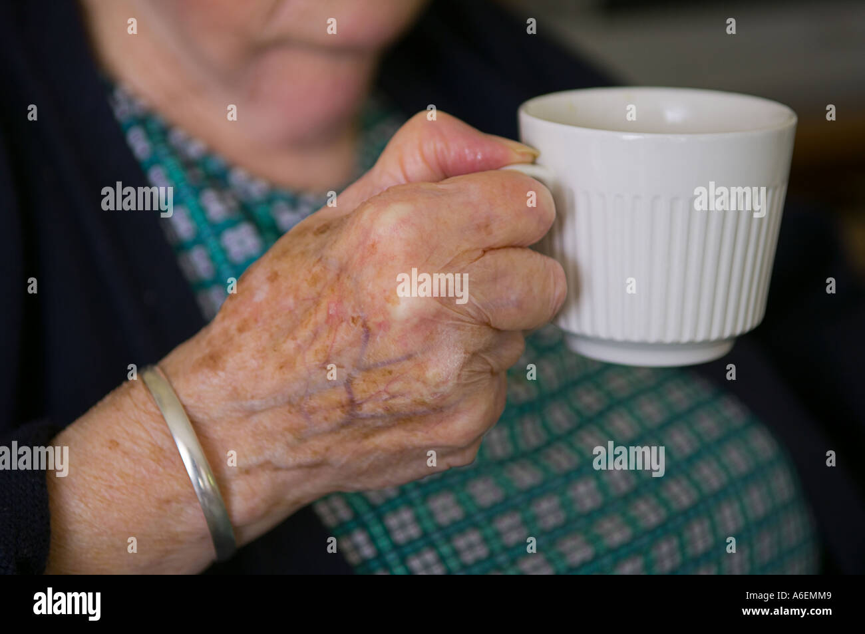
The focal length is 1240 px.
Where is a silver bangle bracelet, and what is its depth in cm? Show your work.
Pixel: (193, 461)
Edge pixels: (152, 366), (231, 555)
Size in pixels = √((231 - 152)² + (555 - 366)²) = 205 px
Actual size ≈ 5.9 cm
Depth = focal length · actual size / size in pixels = 1240 · 5.9 / 205 = 35.7 cm
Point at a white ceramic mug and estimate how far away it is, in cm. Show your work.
Pixel: (661, 215)
Edge pixels: (651, 87), (671, 365)
Size in pixels = √((671 - 651)² + (365 - 87)²) = 279 px
Actual size ≈ 7.9 cm
Depth = focal length · actual size / size in pixels = 1240 · 7.9 / 279 = 35.1 cm
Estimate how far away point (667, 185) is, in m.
0.339
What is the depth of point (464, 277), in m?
0.342
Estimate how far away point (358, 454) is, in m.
0.372
